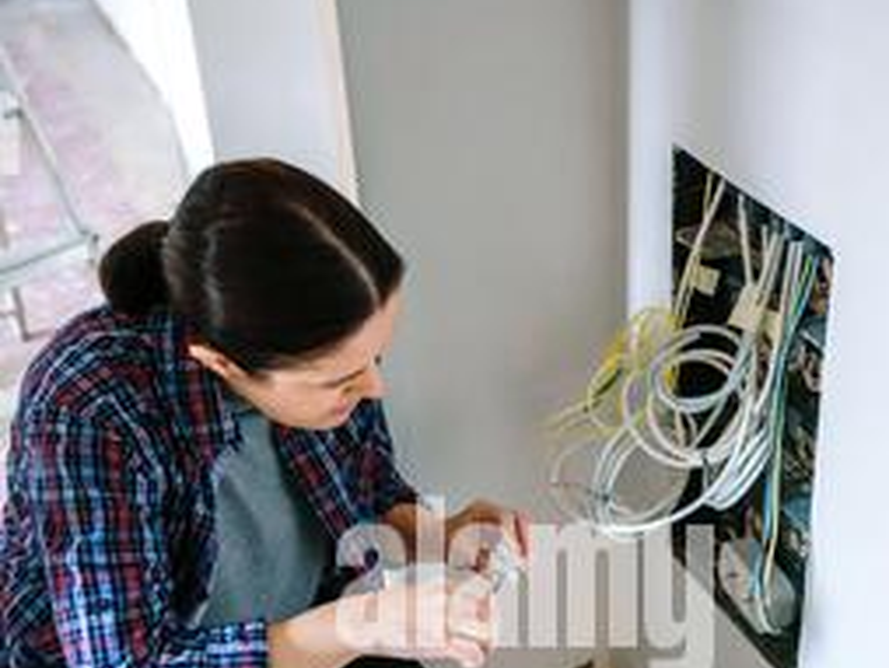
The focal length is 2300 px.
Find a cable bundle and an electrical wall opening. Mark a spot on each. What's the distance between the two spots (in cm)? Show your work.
Cable bundle: at (691, 417), depth ~ 293.3 cm
Electrical wall opening: at (750, 400), depth ~ 274.9 cm
Offset across the image ~ 5.8 cm
Depth offset = 293.3 - 274.9 = 18.4 cm
Total distance = sqrt(offset across the image**2 + depth offset**2) = sqrt(5.8**2 + 18.4**2) = 19.3 cm
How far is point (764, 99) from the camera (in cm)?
257.4
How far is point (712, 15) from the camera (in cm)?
262.4
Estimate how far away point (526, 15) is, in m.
2.79
